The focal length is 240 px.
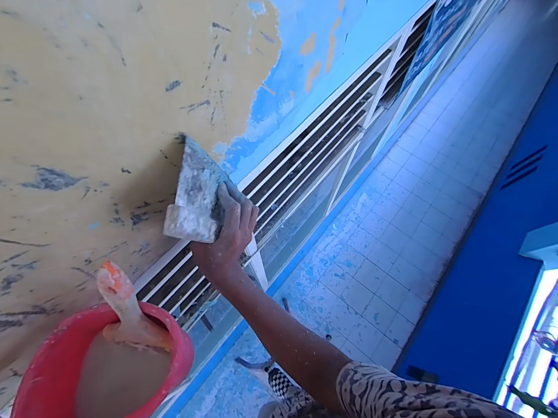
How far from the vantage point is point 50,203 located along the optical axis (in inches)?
8.00

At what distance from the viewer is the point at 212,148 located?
0.325 metres

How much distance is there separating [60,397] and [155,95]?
1.120 ft

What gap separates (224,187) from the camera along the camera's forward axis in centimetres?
37.0

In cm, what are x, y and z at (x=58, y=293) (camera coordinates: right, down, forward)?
(-24.4, 9.4, 26.8)

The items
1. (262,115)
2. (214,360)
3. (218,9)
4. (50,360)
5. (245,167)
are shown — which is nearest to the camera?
(218,9)

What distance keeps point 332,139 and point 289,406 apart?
0.808 meters

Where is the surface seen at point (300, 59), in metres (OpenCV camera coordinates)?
(0.033, -0.227, 0.367)

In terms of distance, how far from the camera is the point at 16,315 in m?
0.243

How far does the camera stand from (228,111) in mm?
308

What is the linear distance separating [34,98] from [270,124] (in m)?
0.301

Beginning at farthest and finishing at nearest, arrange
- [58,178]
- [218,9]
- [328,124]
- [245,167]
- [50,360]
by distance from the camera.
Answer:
[328,124], [245,167], [50,360], [218,9], [58,178]

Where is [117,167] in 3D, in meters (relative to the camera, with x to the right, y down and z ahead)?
(-0.155, -0.040, 0.233)

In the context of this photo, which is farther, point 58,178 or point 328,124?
point 328,124

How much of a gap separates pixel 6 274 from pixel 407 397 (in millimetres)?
420

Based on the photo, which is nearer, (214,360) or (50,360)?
(50,360)

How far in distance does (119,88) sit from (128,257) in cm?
22.0

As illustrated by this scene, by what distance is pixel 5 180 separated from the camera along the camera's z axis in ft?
0.557

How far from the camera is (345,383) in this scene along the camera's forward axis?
34.0 centimetres

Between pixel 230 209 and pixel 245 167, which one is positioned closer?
pixel 230 209

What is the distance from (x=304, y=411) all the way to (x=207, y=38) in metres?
0.591

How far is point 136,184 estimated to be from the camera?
26.2 cm

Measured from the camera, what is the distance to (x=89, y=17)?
0.153 m
